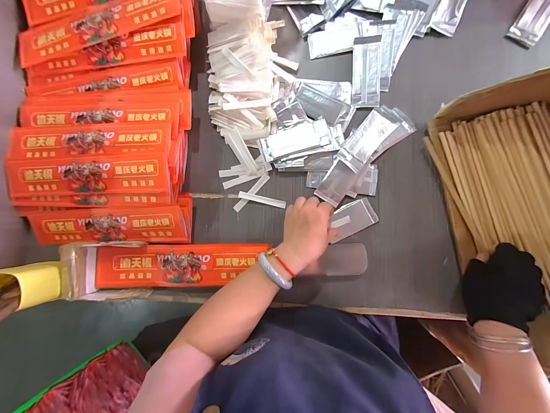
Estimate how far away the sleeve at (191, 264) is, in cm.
46.1
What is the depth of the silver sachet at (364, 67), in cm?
44.5
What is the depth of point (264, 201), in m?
0.455
